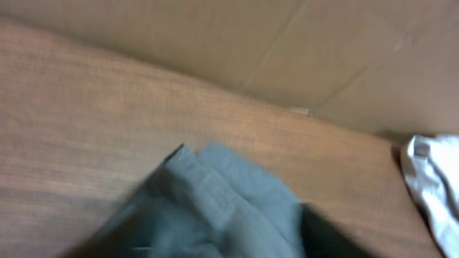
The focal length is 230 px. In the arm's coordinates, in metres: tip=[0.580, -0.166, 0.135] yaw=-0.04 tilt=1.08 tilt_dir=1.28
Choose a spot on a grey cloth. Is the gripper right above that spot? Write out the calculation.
Grey cloth: at (429, 154)
Spot straight below the gripper: (162, 246)
Offset right in the picture ≈ 0.376 m
Offset up in the picture ≈ 0.139 m
Picture right, in the arm's axes = (cos(yaw), sin(yaw)) = (cos(-0.04), sin(-0.04)) = (0.999, -0.040)
Picture up, in the arm's axes = (-sin(yaw), cos(yaw)) = (0.040, 0.999)
Move = offset right × picture right + offset up × picture up = 0.376 × (0.999, -0.040) + 0.139 × (0.040, 0.999) = (0.381, 0.124) m
New position = tip + move = (0.580, -0.166) + (0.381, 0.124) = (0.961, -0.042) m
Distance to move = √(0.381² + 0.124²) = 0.401 m
Lined up (within 0.02 m)? 0.401 ≥ 0.02, so no
